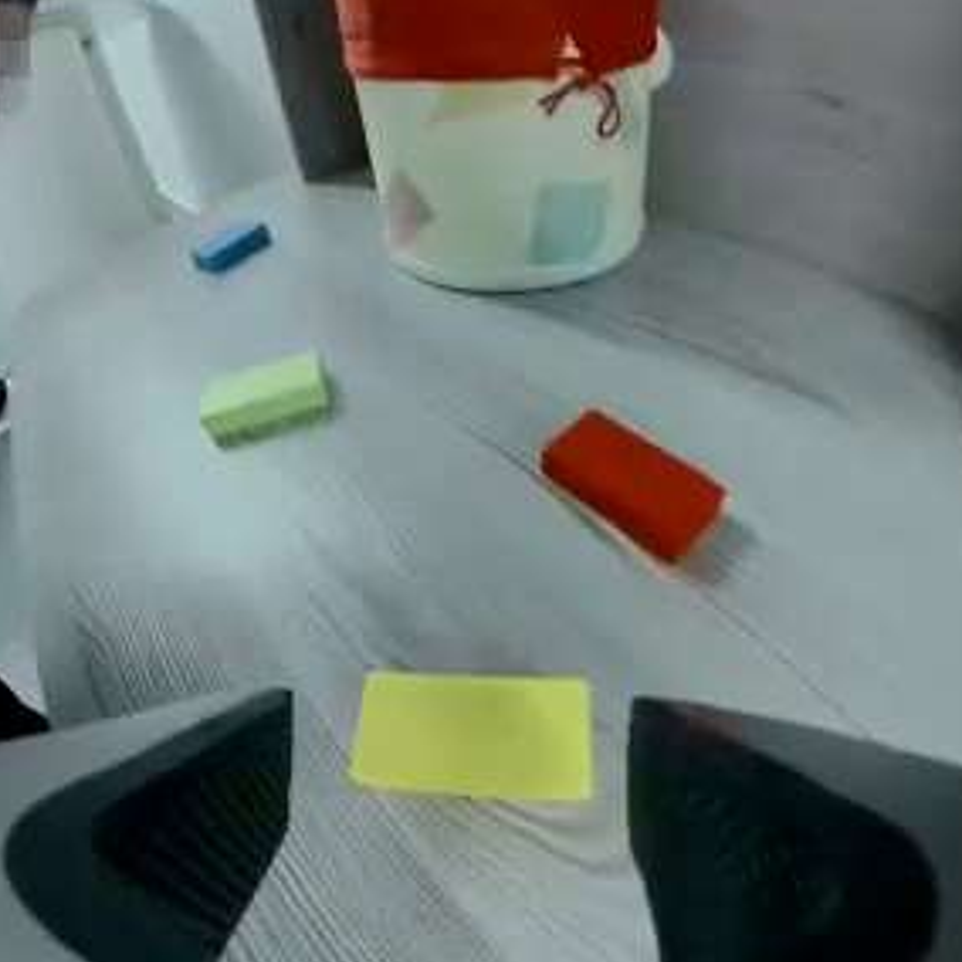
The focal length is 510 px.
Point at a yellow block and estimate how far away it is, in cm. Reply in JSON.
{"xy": [472, 736], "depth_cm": 11.8}
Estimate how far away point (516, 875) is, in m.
0.105
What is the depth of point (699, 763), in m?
0.064
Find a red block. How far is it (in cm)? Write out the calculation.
Position in the image: (635, 479)
Opposite edges: (564, 433), (704, 533)
Apparent size = √((704 − 564)² + (533 − 433)²) = 172 px
Actual size ≈ 6.1 cm
Distance = focal length × actual size ÷ apparent size = 510 × 6.1 ÷ 172 = 18.1 cm
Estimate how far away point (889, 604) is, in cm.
13.8
